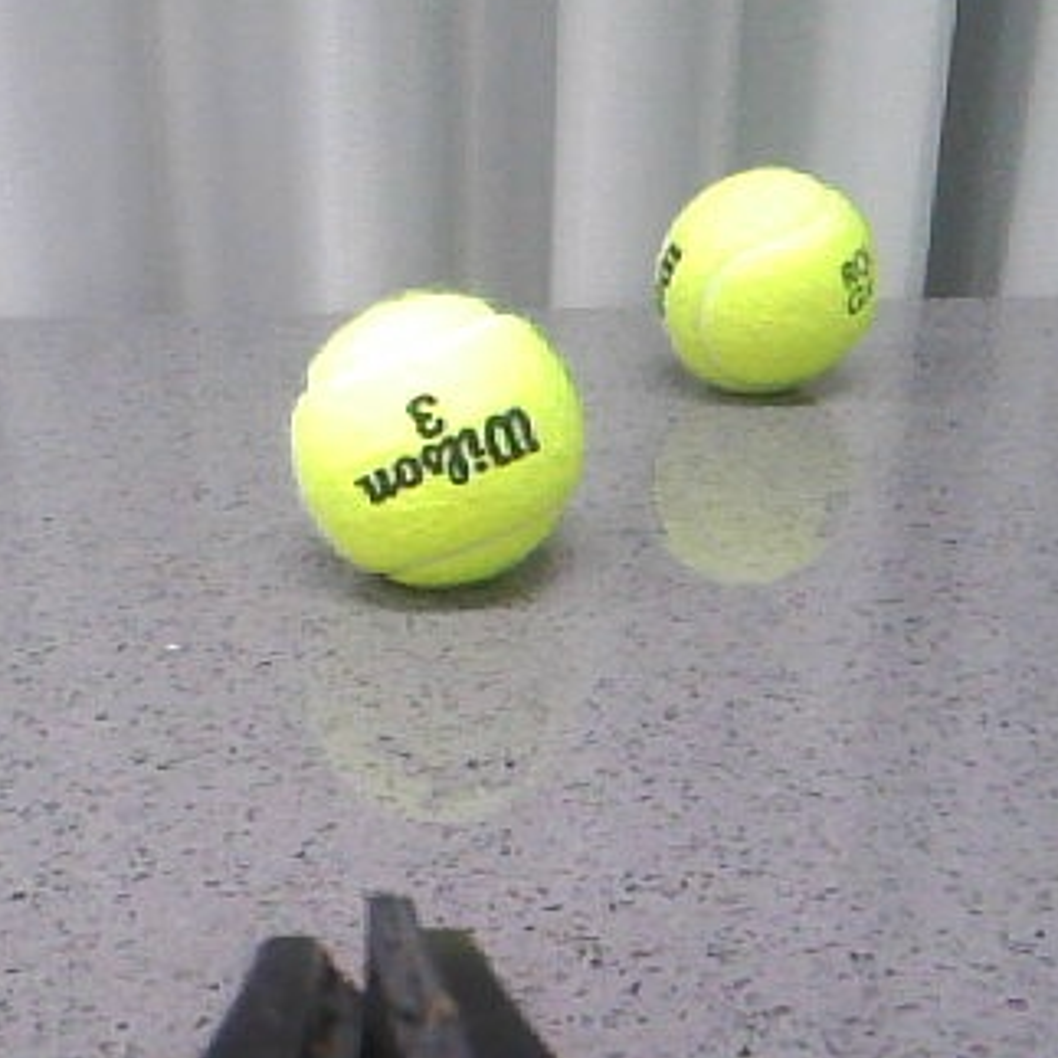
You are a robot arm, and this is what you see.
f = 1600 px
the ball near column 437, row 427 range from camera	14 in
